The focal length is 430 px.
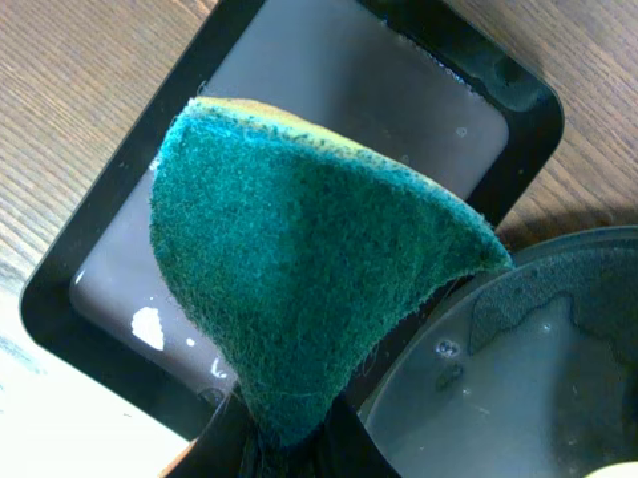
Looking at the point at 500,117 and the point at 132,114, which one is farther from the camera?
the point at 500,117

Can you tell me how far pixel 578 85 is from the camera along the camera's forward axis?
0.283 m

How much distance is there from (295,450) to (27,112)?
26.8 cm

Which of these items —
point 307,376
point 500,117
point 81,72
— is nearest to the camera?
point 307,376

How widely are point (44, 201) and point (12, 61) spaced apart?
0.084 m

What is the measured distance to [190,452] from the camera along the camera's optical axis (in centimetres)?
6.0

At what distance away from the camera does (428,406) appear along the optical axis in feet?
0.946

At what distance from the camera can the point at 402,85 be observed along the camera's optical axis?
26.8 cm

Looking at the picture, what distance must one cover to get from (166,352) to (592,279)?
277 mm

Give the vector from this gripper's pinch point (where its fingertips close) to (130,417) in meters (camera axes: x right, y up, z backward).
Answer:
(-0.114, -0.082, -0.175)

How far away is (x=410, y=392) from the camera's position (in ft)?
0.936

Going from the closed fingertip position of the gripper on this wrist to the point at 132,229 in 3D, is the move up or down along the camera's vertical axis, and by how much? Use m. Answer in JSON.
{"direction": "up", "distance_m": 0.040}

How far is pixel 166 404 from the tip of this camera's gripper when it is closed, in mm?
181

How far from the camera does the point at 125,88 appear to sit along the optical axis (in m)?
0.249

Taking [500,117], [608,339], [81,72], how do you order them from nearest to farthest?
[81,72], [500,117], [608,339]

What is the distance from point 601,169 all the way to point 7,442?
0.423m

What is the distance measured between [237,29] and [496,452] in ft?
1.044

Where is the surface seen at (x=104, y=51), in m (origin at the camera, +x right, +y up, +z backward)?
(-0.128, 0.112, -0.246)

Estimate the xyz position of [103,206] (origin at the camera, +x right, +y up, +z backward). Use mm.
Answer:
(-121, 18, -232)

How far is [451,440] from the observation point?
0.962 feet

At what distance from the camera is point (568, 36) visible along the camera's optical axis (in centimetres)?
27.9

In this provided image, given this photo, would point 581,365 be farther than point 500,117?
Yes

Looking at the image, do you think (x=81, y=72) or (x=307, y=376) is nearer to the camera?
(x=307, y=376)

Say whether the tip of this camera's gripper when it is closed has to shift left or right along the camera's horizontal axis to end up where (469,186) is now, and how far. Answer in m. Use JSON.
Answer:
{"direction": "right", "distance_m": 0.102}

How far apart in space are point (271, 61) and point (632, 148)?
0.237 m

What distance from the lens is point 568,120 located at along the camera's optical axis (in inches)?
11.22

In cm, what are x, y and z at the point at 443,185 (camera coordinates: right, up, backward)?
(7.7, 3.4, -27.7)
